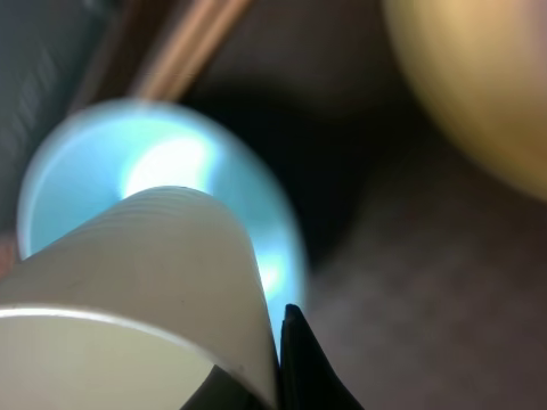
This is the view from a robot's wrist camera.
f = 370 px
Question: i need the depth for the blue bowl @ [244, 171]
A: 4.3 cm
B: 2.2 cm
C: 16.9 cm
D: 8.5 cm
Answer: C

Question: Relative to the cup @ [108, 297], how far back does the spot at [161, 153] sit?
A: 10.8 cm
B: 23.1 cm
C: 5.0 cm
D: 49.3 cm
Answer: A

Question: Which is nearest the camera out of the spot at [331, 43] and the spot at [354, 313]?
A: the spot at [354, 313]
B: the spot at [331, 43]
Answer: B

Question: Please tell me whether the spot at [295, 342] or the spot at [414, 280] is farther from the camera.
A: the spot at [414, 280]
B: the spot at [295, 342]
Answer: A

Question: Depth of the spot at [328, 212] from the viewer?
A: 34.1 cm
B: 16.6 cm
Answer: B

